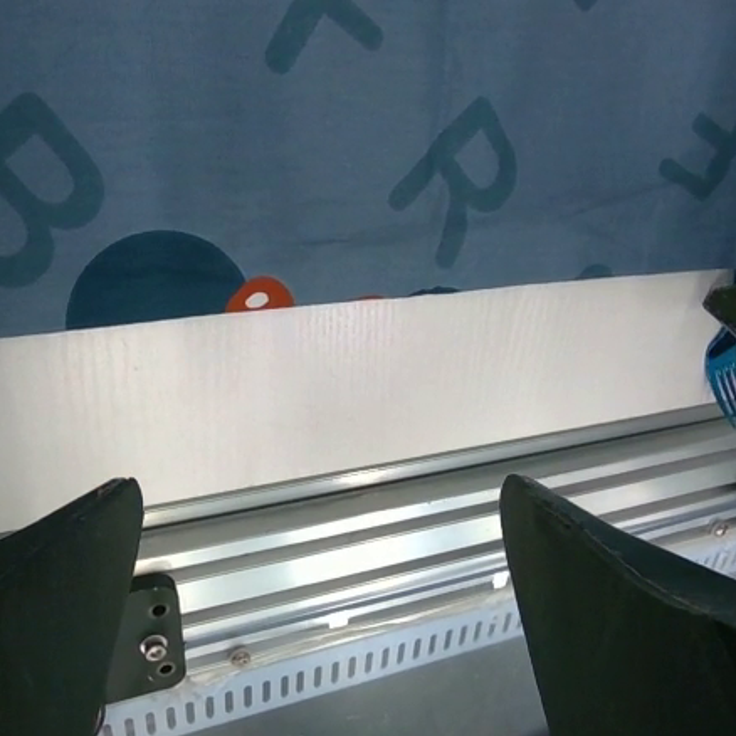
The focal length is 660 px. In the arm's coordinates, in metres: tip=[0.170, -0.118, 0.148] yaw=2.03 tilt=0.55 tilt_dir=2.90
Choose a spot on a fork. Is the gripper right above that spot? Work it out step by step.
Fork: pixel (721, 353)
Where the gripper would land: (198, 316)
Error right in the image ≈ 0.307 m
Error up in the image ≈ -0.063 m
Image right, in the arm's axes = (cos(yaw), sin(yaw)) = (cos(2.03), sin(2.03)) = (-0.443, 0.896)
Image up, in the arm's axes = (-sin(yaw), cos(yaw)) = (-0.896, -0.443)
Move = error right × image right + error up × image up = 0.307 × (-0.443, 0.896) + (-0.063) × (-0.896, -0.443) = (-0.080, 0.303) m
Target = tip + move = (0.170, -0.118) + (-0.080, 0.303) = (0.090, 0.185) m
Length of the move = √((-0.080)² + 0.303²) = 0.313 m
Lined up (within 0.02 m)? 0.313 ≥ 0.02, so no
